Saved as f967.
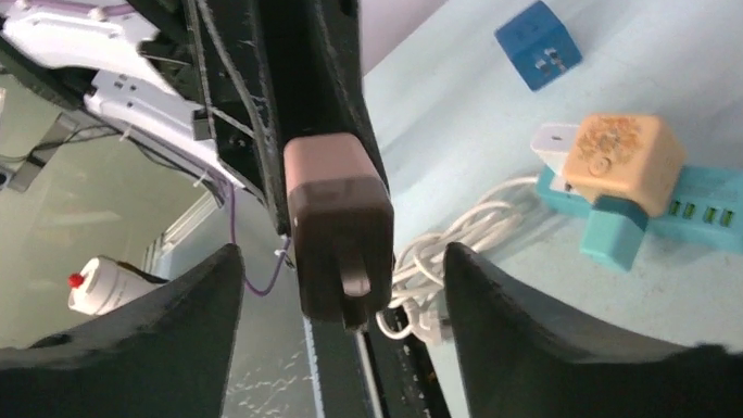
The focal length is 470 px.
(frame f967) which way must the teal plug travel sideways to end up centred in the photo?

left

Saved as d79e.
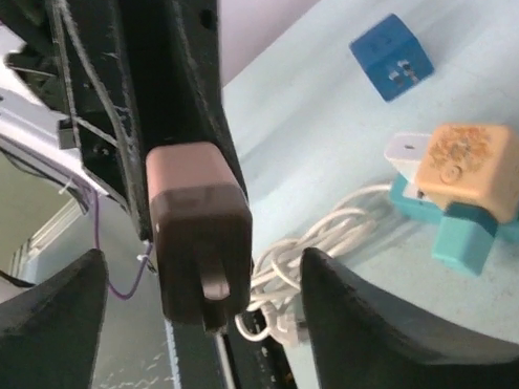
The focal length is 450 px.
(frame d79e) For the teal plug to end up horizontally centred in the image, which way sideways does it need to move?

left

